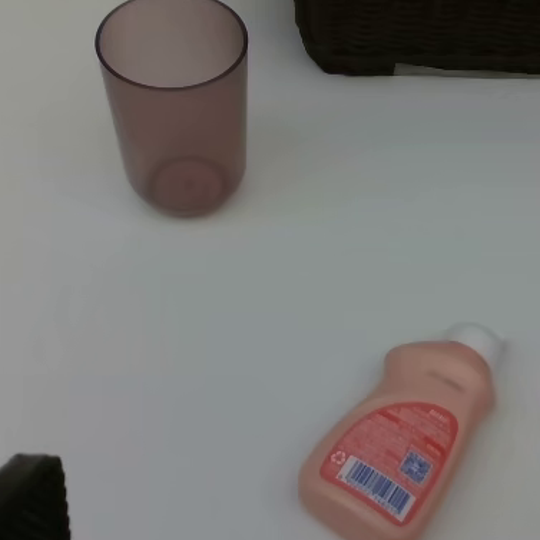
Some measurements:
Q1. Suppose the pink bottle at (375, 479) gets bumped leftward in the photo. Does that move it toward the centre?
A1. yes

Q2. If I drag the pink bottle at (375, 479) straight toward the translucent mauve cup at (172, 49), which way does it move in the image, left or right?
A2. left

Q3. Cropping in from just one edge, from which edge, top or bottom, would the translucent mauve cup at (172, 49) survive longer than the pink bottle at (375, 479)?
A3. bottom

